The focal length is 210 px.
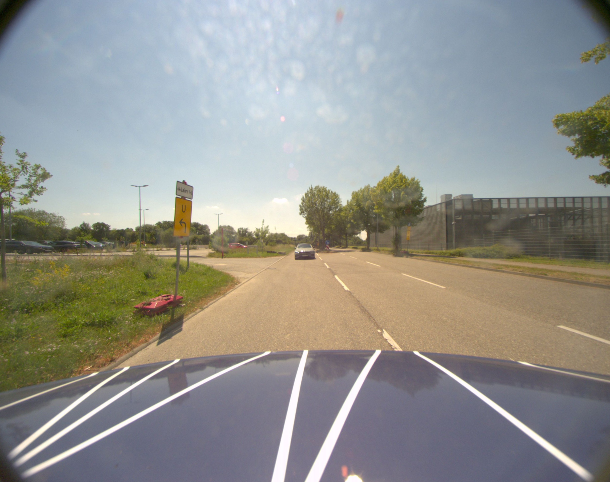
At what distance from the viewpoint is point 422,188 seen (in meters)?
20.0

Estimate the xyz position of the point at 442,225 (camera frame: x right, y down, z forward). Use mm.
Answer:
(20751, -2743, 32532)

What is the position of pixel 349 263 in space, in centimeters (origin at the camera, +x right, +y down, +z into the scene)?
(308, 146, 1538)

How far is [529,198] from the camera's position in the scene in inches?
1167

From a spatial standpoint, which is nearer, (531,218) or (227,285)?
(227,285)

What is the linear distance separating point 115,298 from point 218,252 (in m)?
16.5

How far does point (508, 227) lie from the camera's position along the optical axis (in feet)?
97.9

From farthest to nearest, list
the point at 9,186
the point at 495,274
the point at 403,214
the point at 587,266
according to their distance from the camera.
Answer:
the point at 403,214 → the point at 587,266 → the point at 495,274 → the point at 9,186

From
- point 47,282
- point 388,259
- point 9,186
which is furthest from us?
point 388,259

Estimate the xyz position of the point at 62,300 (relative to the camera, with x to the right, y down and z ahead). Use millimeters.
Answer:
(-5443, 1269, 4780)

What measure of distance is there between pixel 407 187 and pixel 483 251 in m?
7.70

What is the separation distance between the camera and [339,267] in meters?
13.3

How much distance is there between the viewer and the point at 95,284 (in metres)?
6.42

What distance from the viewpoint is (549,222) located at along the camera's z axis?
97.3 feet

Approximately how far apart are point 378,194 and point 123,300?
2052 cm

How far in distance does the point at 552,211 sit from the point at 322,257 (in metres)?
33.6

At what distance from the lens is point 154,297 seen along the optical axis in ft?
19.8

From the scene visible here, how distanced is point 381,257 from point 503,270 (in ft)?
33.9

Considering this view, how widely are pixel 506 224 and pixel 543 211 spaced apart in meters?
5.47

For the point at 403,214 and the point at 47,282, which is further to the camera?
the point at 403,214

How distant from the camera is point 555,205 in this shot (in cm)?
2967

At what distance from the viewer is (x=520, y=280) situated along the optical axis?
777cm

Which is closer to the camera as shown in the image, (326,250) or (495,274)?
(495,274)
